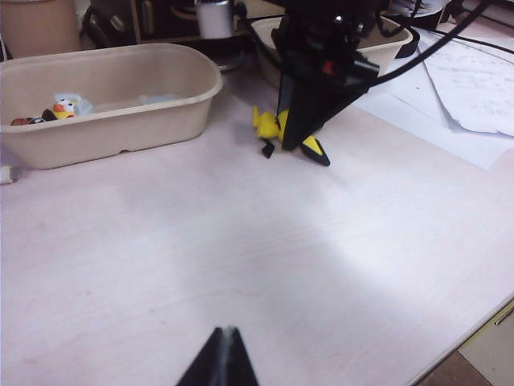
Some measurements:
Prompt: My fingers vs the pale-blue doll at pixel column 84, row 106: how far apart, left to right?
A. 0.14 meters right B. 0.14 meters left
Response: B

Prompt: What is the forward (approach-axis) distance from the jaw tips to the pale-blue doll at pixel column 84, row 106?
A. 0.16 meters B. 0.11 meters C. 0.23 meters D. 0.32 meters
Response: C

